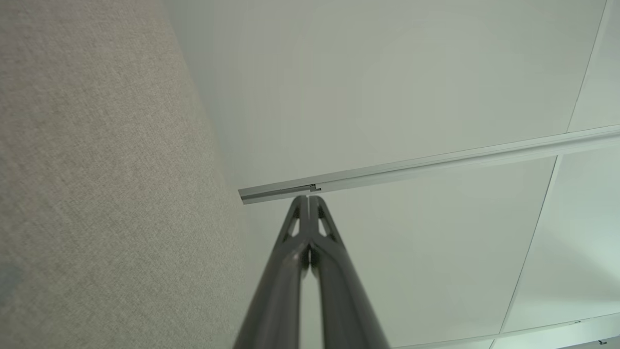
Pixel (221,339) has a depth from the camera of 11.2 in.
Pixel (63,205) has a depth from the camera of 5.8 in.
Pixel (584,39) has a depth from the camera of 22.8 in.
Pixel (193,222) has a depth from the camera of 11.0 in.
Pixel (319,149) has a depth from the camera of 28.8 in.
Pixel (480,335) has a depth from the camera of 46.5 in.
